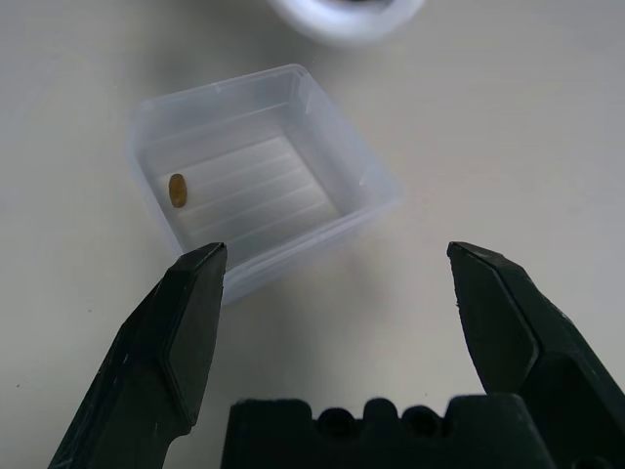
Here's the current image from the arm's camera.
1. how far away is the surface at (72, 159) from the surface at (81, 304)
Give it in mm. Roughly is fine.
100
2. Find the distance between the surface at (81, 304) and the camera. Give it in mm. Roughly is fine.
202
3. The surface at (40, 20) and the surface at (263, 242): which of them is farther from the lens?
surface at (40, 20)
